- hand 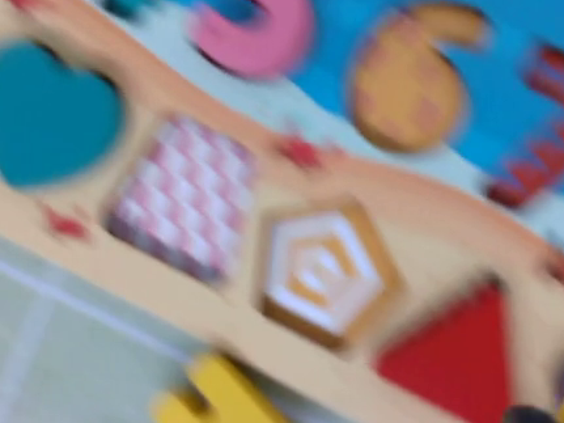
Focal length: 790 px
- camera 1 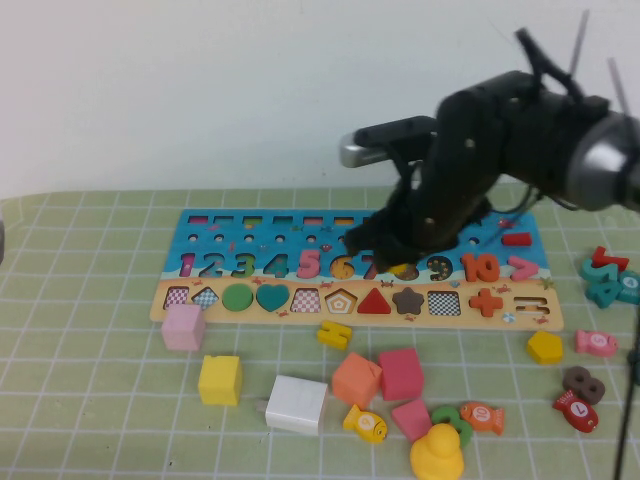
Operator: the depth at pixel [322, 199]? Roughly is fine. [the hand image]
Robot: About 20cm from the camera.
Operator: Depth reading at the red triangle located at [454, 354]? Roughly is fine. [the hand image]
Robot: Roughly 19cm from the viewpoint.
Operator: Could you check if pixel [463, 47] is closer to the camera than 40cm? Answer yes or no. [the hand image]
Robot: yes
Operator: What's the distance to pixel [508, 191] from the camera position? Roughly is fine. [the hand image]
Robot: The camera is 19cm from pixel [508, 191].
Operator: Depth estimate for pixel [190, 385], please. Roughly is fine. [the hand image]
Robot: Estimated at 21cm.
